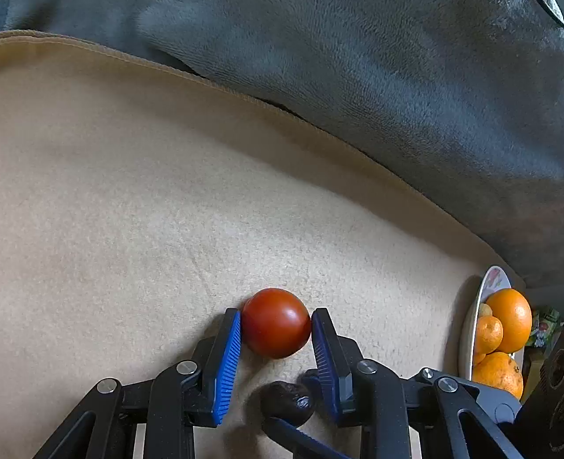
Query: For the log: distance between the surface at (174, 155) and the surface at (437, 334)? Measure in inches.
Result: about 9.0 inches
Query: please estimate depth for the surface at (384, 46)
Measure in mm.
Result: about 109 millimeters
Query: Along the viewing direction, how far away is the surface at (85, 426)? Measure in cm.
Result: about 4.1 centimeters
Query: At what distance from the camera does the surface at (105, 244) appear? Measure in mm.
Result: about 103 millimeters
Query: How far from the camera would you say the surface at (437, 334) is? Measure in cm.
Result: about 18.3 centimeters
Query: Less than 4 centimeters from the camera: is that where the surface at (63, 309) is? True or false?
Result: false
